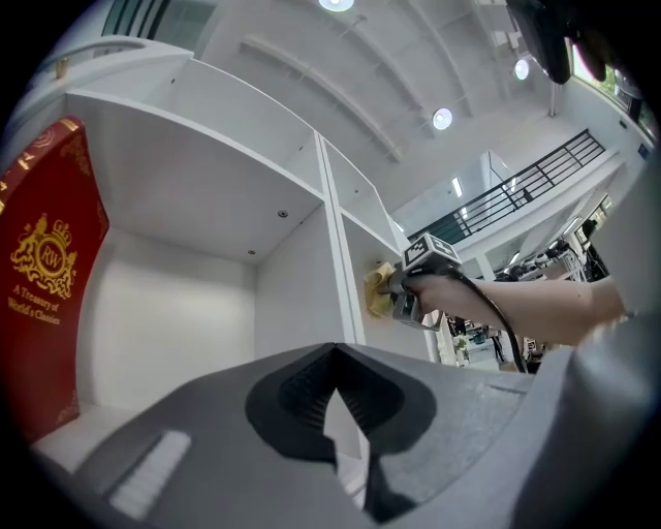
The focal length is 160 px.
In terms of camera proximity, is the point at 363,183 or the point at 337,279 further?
the point at 363,183

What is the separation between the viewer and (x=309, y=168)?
11.05 inches

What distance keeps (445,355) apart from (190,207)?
4.826 ft

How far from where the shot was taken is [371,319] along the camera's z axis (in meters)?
0.427

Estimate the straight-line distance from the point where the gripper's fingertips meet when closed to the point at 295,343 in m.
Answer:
0.103

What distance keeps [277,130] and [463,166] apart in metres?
5.045

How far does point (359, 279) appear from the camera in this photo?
1.619ft

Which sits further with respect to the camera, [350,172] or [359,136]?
[359,136]

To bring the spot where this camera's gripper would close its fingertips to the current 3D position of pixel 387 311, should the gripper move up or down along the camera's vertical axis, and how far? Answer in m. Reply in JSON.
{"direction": "down", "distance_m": 0.059}

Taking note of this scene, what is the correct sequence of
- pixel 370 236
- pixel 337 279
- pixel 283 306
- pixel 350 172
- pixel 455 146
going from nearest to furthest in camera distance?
pixel 337 279 → pixel 283 306 → pixel 370 236 → pixel 350 172 → pixel 455 146

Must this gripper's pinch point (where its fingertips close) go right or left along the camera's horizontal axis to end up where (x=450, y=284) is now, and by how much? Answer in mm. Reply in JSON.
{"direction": "right", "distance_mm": 174}

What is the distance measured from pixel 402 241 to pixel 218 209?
62.27 inches

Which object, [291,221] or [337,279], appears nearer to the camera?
[337,279]

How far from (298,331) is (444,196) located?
4.836 metres

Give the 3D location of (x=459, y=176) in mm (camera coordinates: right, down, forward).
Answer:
(3431, -2440, 3123)

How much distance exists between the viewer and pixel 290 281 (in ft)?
0.741

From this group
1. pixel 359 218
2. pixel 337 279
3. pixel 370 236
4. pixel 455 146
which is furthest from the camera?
pixel 455 146

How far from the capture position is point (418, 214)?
12.541 feet

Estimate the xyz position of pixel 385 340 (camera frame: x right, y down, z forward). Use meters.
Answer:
(0.146, 0.196, 0.381)

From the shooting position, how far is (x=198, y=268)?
25.4 centimetres

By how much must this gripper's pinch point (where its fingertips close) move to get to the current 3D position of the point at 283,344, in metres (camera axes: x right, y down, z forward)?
(-0.076, 0.058, 0.095)

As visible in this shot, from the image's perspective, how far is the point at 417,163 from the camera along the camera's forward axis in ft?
9.837

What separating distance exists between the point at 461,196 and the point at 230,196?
191.73 inches

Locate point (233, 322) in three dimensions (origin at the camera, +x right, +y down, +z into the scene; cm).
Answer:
(-19.0, 10.9, 26.8)

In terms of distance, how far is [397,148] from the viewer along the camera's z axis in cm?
272.5

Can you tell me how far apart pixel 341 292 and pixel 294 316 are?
0.268 ft

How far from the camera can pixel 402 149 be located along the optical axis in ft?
8.977
